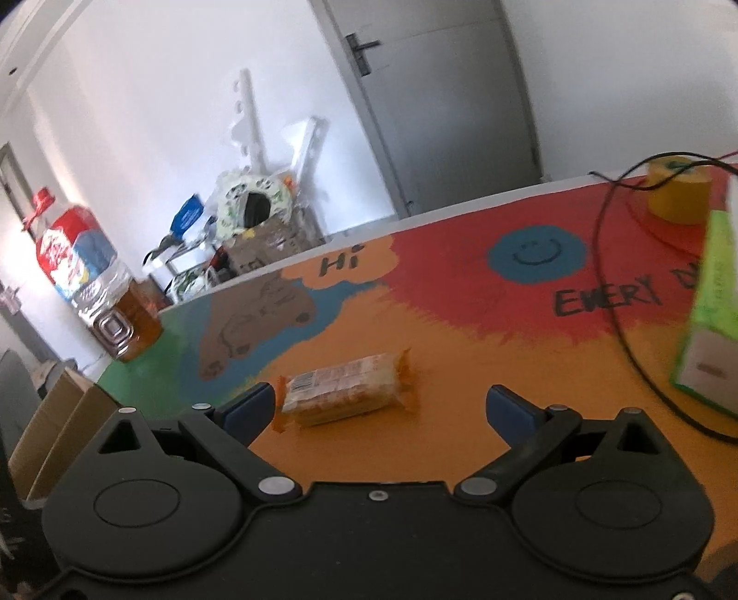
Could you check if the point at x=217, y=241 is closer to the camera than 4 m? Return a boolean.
true
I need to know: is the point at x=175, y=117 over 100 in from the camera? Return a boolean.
false
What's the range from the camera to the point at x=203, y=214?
1870 mm
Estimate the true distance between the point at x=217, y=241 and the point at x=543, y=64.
1798 mm
